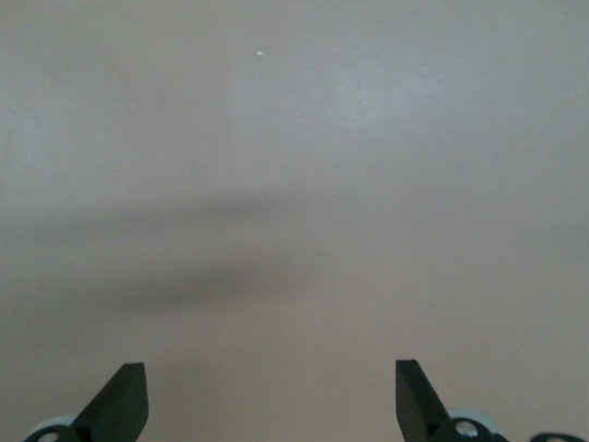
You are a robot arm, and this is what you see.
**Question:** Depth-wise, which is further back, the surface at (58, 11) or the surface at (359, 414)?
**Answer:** the surface at (359, 414)

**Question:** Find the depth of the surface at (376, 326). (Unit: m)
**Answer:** about 0.550 m

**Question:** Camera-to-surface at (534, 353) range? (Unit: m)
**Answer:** about 0.554 m

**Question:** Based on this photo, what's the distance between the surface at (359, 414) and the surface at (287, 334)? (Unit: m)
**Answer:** about 0.149 m

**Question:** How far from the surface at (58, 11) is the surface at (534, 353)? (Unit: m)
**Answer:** about 0.732 m

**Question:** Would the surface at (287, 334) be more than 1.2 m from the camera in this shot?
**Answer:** no

